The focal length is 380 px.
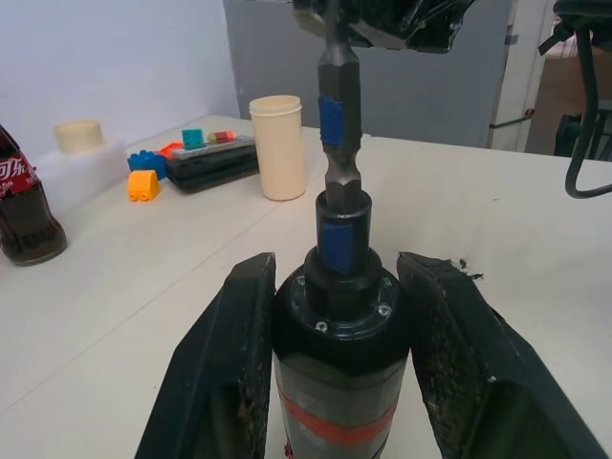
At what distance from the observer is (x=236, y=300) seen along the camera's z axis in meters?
0.071

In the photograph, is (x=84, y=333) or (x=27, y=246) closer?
(x=84, y=333)

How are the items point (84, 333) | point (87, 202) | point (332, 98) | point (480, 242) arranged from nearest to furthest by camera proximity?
1. point (332, 98)
2. point (84, 333)
3. point (480, 242)
4. point (87, 202)

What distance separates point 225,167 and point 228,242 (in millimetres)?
158

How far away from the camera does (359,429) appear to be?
8.7cm

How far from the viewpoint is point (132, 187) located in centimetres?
50.0

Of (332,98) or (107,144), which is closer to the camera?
(332,98)

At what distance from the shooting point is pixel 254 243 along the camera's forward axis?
398 millimetres

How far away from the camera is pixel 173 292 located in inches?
13.27

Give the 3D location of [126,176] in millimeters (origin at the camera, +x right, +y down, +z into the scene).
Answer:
(-272, -86, 571)

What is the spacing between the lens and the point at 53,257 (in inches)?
15.75

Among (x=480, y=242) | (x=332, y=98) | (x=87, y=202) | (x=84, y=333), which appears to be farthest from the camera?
(x=87, y=202)

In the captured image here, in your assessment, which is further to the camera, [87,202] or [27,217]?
[87,202]

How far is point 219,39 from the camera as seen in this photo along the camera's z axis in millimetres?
845

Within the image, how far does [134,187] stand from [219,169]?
114 millimetres

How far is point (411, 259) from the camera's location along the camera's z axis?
8.7 cm

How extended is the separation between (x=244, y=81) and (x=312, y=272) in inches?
36.67

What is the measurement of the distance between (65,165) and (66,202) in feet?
0.155

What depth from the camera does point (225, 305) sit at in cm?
7.0

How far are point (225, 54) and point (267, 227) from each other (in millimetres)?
618

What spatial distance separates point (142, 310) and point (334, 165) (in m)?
0.295

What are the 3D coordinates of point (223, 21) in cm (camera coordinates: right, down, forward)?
(-18.5, -47.4, 83.8)

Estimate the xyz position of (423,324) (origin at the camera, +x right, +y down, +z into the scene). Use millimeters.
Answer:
(24, 19, 79)
